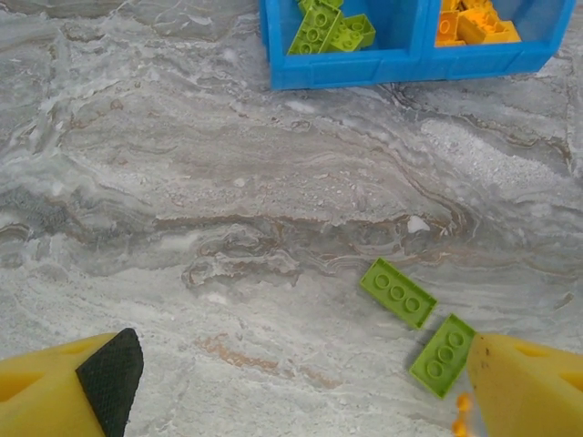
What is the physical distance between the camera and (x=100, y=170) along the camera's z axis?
14.03 inches

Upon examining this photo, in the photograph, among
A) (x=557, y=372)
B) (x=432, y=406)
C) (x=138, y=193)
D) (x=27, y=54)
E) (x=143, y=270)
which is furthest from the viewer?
(x=27, y=54)

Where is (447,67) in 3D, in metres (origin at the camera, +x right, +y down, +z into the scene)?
(0.162, -0.161, 0.378)

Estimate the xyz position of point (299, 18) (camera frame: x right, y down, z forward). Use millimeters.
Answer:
(4, -252, 447)

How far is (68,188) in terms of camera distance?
348mm

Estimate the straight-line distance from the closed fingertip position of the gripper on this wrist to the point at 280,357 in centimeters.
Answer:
22.0

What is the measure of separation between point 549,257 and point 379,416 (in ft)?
0.734

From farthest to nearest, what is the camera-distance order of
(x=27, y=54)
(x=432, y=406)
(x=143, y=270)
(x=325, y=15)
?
(x=27, y=54) → (x=325, y=15) → (x=143, y=270) → (x=432, y=406)

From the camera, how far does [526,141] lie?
1.293 feet

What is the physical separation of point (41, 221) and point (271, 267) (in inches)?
8.70

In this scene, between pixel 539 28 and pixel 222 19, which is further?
pixel 222 19

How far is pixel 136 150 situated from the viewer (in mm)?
367

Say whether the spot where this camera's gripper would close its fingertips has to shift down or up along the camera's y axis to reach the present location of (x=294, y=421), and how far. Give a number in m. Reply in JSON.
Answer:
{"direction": "down", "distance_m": 0.125}

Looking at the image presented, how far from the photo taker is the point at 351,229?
1.129 feet

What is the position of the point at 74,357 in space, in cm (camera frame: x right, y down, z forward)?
(-4.7, 2.9, 7.5)

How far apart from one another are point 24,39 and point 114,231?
0.283 metres

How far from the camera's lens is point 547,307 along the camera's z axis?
323mm

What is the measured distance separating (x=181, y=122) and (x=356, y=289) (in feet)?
0.825

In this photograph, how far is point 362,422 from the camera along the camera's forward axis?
0.922 feet

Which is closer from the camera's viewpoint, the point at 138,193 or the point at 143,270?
the point at 143,270

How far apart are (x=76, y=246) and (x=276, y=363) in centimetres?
21.1

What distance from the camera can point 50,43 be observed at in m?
0.418

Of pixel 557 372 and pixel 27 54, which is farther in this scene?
pixel 27 54

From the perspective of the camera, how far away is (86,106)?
0.386 metres

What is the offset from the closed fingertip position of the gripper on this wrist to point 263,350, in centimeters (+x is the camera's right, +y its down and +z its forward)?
(-2.8, 7.5, 20.6)

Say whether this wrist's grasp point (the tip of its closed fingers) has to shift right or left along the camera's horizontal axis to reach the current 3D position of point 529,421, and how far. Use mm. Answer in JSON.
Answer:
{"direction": "right", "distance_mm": 44}

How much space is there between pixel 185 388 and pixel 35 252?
7.29 inches
